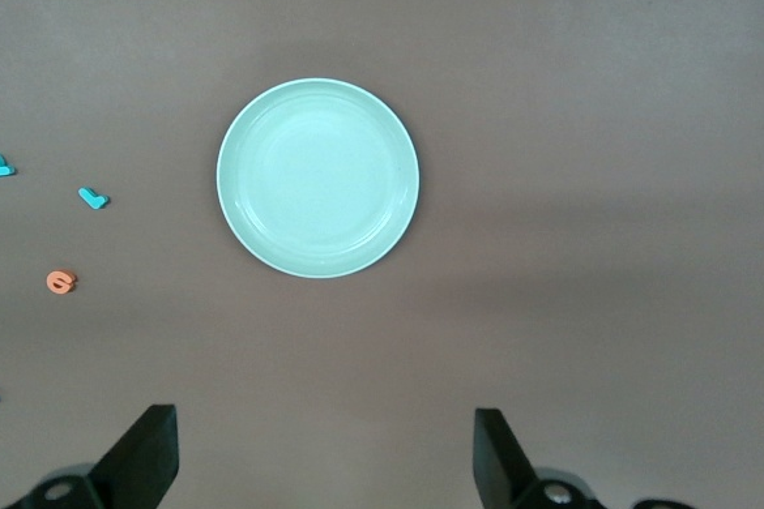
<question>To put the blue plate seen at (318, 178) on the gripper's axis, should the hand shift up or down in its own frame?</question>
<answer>Up.</answer>
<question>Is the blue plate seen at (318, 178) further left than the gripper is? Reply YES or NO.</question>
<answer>YES.</answer>
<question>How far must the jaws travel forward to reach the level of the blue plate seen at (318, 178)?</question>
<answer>36.3 centimetres.</answer>
